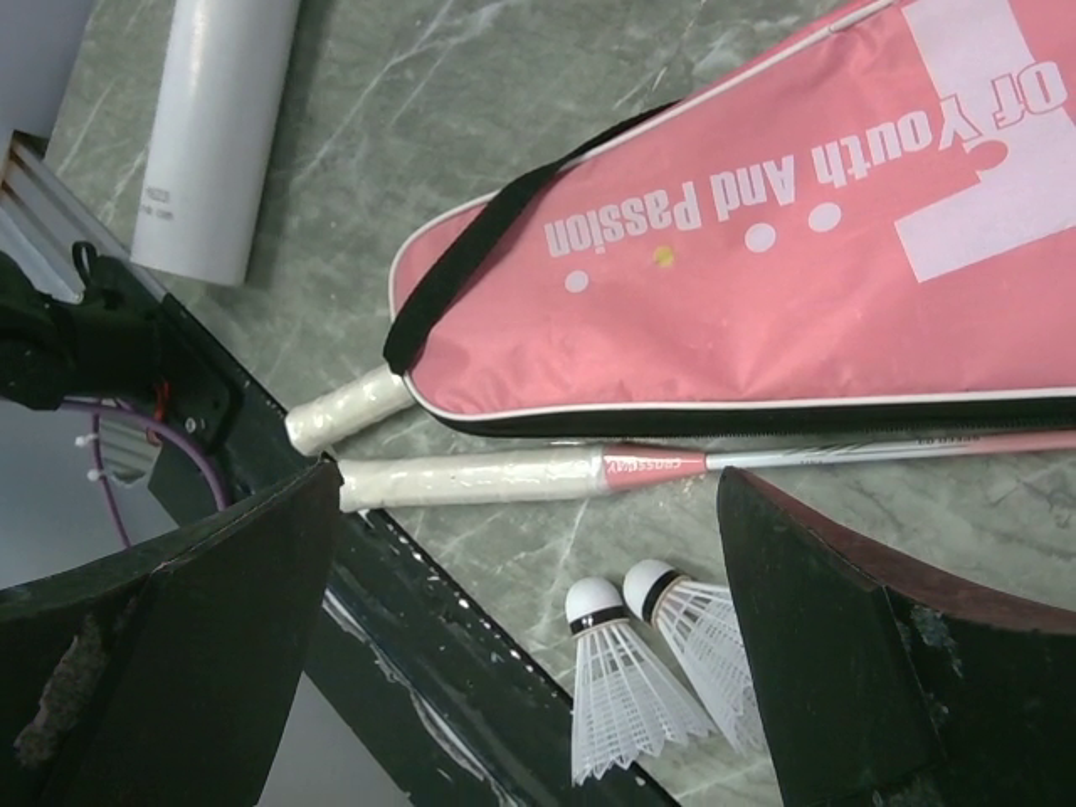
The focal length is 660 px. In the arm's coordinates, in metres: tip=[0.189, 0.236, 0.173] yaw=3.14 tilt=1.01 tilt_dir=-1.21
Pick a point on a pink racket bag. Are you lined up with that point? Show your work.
Pink racket bag: pixel (828, 242)
Spot straight below the gripper: (716, 457)
Error right in the picture ~ 0.047 m
Error up in the picture ~ 0.080 m
Picture right, in the arm's axes = (cos(yaw), sin(yaw)) = (cos(3.14), sin(3.14)) = (-1.000, 0.002)
Picture up, in the arm's axes = (-sin(yaw), cos(yaw)) = (-0.002, -1.000)
Move = error right * picture right + error up * picture up = 0.047 * (-1.000, 0.002) + 0.080 * (-0.002, -1.000) = (-0.047, -0.080) m
New position = tip + move = (0.189, 0.236) + (-0.047, -0.080) = (0.142, 0.156) m
Distance to move = sqrt((-0.047)**2 + (-0.080)**2) = 0.093 m
Lined up (within 0.02 m)? 0.093 >= 0.02, so no
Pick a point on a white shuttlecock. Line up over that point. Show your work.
White shuttlecock: pixel (632, 706)
Spot straight below the gripper: (716, 457)
Error right in the picture ~ -0.027 m
Error up in the picture ~ -0.099 m
Picture right, in the arm's axes = (cos(yaw), sin(yaw)) = (cos(3.14), sin(3.14)) = (-1.000, 0.002)
Picture up, in the arm's axes = (-sin(yaw), cos(yaw)) = (-0.002, -1.000)
Move = error right * picture right + error up * picture up = -0.027 * (-1.000, 0.002) + (-0.099) * (-0.002, -1.000) = (0.027, 0.099) m
New position = tip + move = (0.189, 0.236) + (0.027, 0.099) = (0.216, 0.335) m
Distance to move = sqrt(0.027**2 + 0.099**2) = 0.103 m
Already lined up (within 0.02 m)? 0.103 >= 0.02, so no
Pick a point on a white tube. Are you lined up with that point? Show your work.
White tube: pixel (229, 46)
Spot straight below the gripper: (716, 457)
Error right in the picture ~ -0.262 m
Error up in the picture ~ 0.231 m
Picture right, in the arm's axes = (cos(yaw), sin(yaw)) = (cos(3.14), sin(3.14)) = (-1.000, 0.002)
Picture up, in the arm's axes = (-sin(yaw), cos(yaw)) = (-0.002, -1.000)
Move = error right * picture right + error up * picture up = -0.262 * (-1.000, 0.002) + 0.231 * (-0.002, -1.000) = (0.262, -0.232) m
New position = tip + move = (0.189, 0.236) + (0.262, -0.232) = (0.451, 0.004) m
Distance to move = sqrt(0.262**2 + (-0.232)**2) = 0.350 m
Lined up (within 0.02 m)? 0.350 >= 0.02, so no
